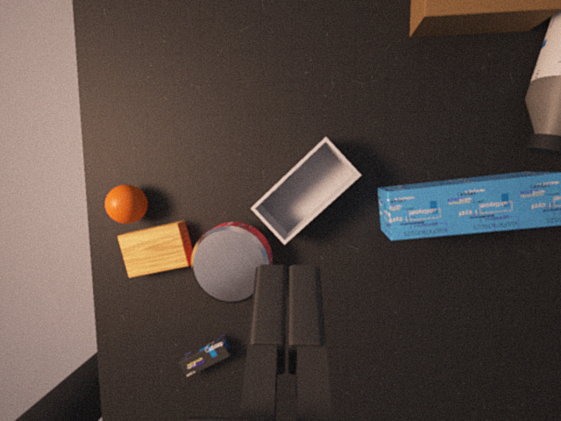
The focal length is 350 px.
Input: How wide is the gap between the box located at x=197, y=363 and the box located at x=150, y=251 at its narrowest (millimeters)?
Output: 94
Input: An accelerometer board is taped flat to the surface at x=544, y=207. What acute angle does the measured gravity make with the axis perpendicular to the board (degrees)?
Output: 0
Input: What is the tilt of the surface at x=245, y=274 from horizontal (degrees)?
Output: 0
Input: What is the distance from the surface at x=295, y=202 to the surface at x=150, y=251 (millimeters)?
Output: 171
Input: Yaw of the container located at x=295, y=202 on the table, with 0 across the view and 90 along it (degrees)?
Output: 43
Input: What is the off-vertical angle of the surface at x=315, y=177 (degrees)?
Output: 90
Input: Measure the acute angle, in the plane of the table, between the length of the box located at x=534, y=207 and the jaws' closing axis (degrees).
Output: 7
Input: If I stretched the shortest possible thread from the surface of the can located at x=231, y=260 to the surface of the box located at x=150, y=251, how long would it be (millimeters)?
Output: 7
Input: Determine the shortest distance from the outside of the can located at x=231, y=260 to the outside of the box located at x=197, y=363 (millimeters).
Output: 52
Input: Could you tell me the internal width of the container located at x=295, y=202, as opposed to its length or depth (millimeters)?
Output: 44
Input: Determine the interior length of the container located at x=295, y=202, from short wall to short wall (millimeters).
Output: 96
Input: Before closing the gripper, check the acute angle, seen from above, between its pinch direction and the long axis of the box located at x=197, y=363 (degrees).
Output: 30
